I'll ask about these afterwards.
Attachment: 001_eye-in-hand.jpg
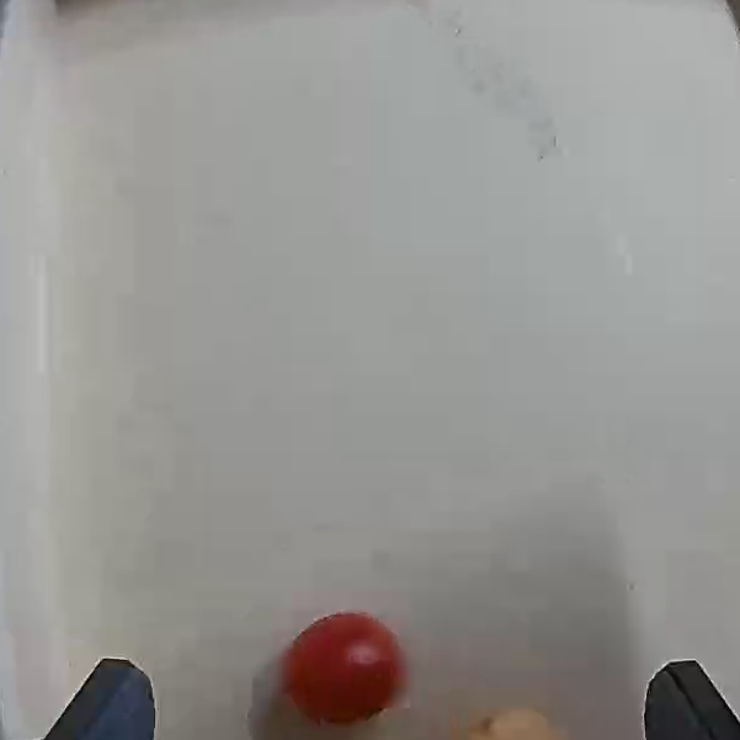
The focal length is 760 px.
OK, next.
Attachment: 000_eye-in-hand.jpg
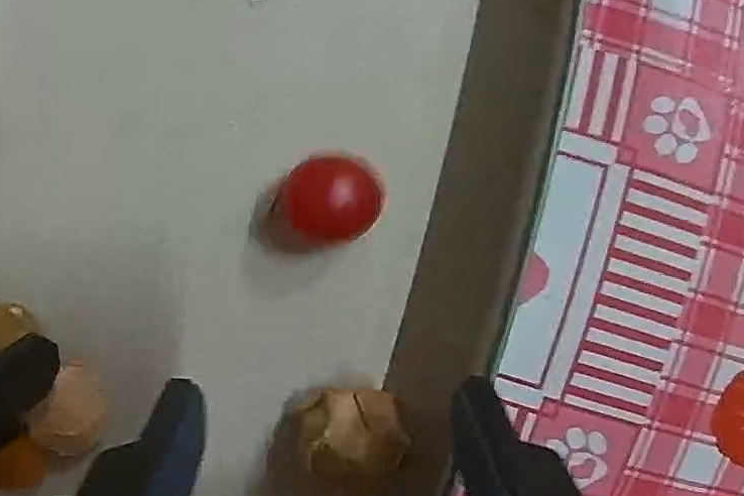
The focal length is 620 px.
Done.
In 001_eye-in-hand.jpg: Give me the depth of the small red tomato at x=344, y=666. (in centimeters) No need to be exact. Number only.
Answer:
14
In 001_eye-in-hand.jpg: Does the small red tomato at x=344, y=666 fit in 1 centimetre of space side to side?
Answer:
Nope
